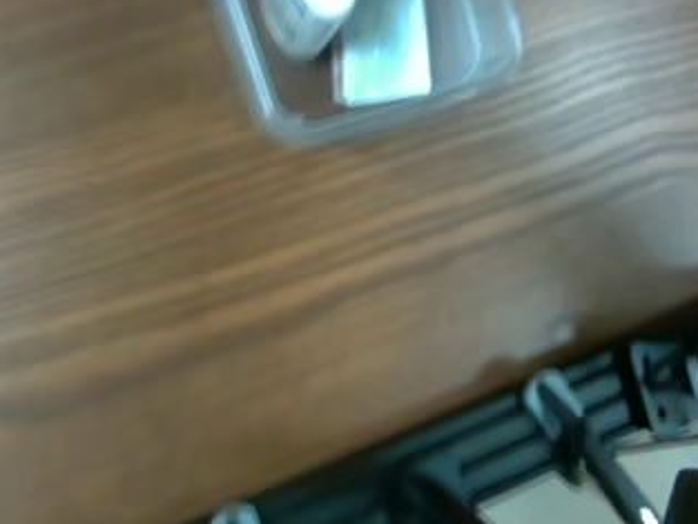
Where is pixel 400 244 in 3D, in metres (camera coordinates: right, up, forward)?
(0.031, 0.011, 0.443)

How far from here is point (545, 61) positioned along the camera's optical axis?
0.460 metres

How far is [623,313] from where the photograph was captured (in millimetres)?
482

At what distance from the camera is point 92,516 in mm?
408

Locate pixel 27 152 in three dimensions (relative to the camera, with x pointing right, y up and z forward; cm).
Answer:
(-17.7, 6.0, 39.0)

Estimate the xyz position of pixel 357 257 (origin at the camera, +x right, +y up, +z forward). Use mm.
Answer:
(5, 3, 438)

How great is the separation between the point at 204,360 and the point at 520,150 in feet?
0.767

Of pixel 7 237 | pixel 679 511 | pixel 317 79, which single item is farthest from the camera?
pixel 317 79

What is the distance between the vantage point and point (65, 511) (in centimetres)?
40.4

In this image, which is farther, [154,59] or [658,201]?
[658,201]

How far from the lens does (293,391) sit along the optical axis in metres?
0.432

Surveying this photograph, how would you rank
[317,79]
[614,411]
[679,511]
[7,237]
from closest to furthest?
[679,511], [7,237], [317,79], [614,411]

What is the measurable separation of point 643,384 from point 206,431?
0.267 metres

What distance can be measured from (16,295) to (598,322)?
1.171 ft

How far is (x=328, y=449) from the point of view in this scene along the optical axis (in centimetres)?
43.9

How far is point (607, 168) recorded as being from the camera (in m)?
0.474

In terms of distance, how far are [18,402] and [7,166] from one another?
5.16 inches

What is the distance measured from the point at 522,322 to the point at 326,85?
192 millimetres

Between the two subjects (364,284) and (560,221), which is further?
(560,221)

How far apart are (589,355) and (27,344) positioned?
1.107 feet

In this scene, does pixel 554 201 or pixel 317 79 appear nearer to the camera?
pixel 317 79

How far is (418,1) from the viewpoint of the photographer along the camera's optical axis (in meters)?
0.398

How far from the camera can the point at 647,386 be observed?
454 mm
